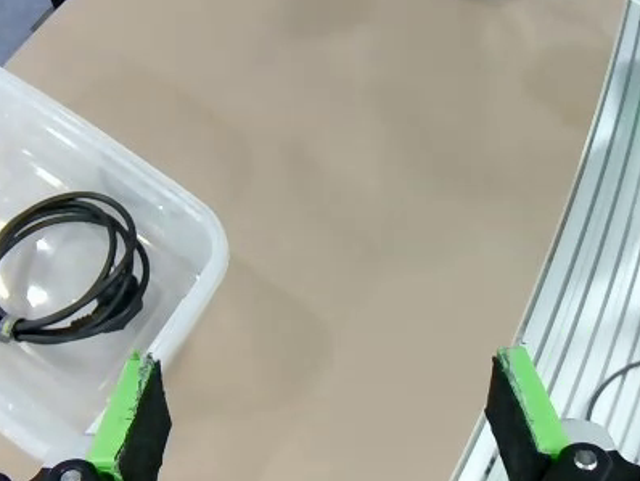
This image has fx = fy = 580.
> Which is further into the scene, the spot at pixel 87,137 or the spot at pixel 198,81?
the spot at pixel 198,81
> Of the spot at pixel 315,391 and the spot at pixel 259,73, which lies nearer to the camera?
the spot at pixel 315,391
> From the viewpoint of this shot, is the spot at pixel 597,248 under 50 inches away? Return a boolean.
true
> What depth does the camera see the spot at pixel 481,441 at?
~24.0 inches
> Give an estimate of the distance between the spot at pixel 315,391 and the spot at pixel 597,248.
~17.6 inches
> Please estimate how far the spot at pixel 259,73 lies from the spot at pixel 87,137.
~8.8 inches
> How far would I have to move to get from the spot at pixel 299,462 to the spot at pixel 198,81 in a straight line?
~14.9 inches
